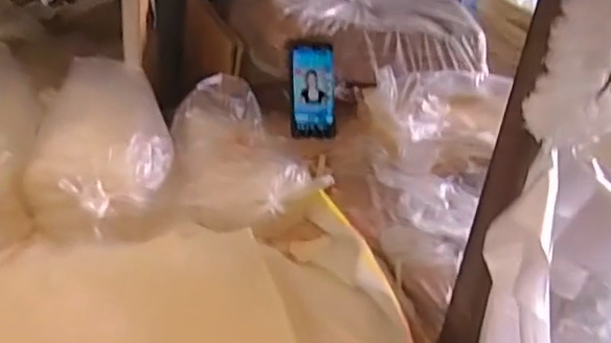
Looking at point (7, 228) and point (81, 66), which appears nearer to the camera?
point (7, 228)

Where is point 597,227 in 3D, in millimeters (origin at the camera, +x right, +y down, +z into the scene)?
(222, 43, 449)

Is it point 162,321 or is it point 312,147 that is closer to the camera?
point 162,321

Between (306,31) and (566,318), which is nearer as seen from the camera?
(566,318)

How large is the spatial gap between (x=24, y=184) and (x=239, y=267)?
0.280 meters

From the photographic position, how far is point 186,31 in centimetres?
134.0

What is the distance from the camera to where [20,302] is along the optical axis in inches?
22.72

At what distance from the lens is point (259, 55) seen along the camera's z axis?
40.26 inches

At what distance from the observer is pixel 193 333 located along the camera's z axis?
0.581 meters

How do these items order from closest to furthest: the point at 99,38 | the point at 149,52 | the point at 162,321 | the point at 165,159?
the point at 162,321, the point at 165,159, the point at 149,52, the point at 99,38

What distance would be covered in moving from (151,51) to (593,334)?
829 mm

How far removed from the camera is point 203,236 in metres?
0.702

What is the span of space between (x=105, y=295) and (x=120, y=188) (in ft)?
0.475

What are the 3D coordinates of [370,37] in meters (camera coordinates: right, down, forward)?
(0.114, -0.234, 1.026)

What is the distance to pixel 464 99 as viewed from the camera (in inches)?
41.10

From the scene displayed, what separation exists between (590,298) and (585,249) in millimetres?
264

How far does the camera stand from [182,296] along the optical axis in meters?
0.619

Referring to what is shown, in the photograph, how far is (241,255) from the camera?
671mm

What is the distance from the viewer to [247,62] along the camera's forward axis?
1.032 metres

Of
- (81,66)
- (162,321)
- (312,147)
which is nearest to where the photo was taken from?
(162,321)

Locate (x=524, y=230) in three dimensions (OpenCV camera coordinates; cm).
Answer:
(14.9, 4.0, 40.1)

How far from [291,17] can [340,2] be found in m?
0.216

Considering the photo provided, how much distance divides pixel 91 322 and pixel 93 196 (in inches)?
6.41
